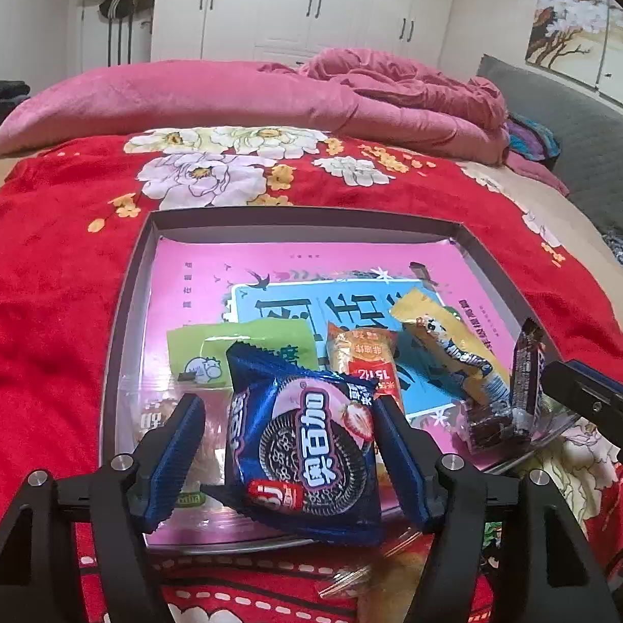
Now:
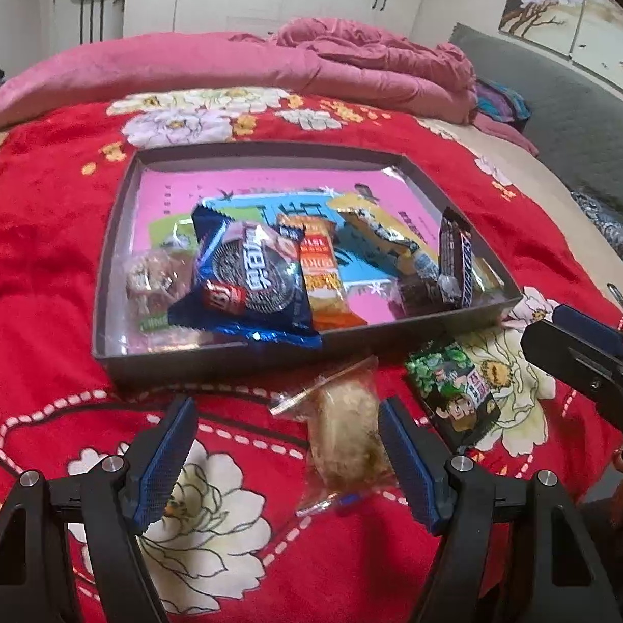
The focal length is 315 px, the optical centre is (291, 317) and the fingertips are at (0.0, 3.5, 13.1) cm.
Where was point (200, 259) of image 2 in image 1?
[240, 434]
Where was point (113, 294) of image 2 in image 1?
[121, 438]
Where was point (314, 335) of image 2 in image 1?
[377, 525]
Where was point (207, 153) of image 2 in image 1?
[237, 220]
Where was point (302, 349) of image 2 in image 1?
[362, 544]
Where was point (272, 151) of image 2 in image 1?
[314, 219]
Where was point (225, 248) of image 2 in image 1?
[277, 425]
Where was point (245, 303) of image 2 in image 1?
[301, 506]
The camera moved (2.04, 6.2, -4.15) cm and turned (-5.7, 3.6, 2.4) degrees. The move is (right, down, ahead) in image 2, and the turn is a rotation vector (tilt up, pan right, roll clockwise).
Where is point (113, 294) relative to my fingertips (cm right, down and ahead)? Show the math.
In image 1: (121, 438)
Lens distortion: too large to triangulate
Estimated depth ~ 16.9 cm
Right of the camera ~ -10.8 cm
Down from the camera ~ -1.4 cm
Offset = (right, down, depth) - fingertips = (-10.8, -1.4, 16.9) - (0.0, 3.5, 13.1) = (-10.8, -4.9, 3.8) cm
If I closed now, would that point be between the fingertips? no
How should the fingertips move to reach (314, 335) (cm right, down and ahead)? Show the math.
In image 1: (377, 525)
Lens distortion: too large to triangulate
Estimated depth ~ 15.2 cm
Right of the camera = (x - centre x) * depth / focal length = (314 - 291) * 15.2 / 315 = 1.1 cm
Down from the camera = (y - centre y) * depth / focal length = (335 - 317) * 15.2 / 315 = 0.9 cm
Offset = (right, down, depth) - fingertips = (1.1, 0.9, 15.2) - (0.0, 3.5, 13.1) = (1.1, -2.6, 2.1) cm
If I closed now, would that point be between the fingertips? no
